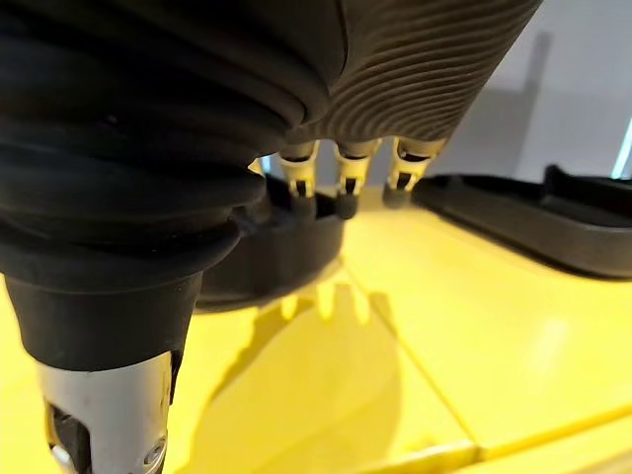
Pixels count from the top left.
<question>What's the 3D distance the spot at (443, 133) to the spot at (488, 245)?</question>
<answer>They're about 0.281 m apart.</answer>
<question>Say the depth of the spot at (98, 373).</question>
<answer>Approximately 0.060 m.</answer>
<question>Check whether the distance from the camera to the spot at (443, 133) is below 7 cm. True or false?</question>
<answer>False</answer>
